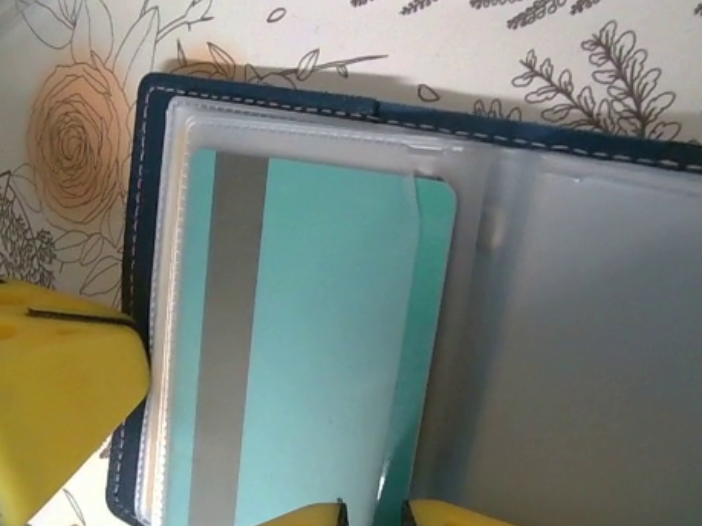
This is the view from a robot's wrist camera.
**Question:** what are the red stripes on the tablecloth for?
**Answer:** There are no red stripes; the cloth is pale with a drawn flower and leaf pattern.

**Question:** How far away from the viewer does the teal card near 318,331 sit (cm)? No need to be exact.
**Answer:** Close to 10 cm.

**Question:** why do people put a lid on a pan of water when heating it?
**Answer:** It traps the heat so the water boils sooner.

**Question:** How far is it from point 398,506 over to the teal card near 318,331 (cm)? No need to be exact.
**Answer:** Close to 3 cm.

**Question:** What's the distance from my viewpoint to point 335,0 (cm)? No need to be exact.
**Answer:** The depth is 11 cm.

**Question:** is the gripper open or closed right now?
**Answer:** It looks open, with a wide gap between the yellow part on the left and the yellow tips at the bottom.

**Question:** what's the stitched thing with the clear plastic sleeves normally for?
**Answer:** Holding and protecting cards

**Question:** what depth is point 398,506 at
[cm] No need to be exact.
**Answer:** Maybe 9 cm.

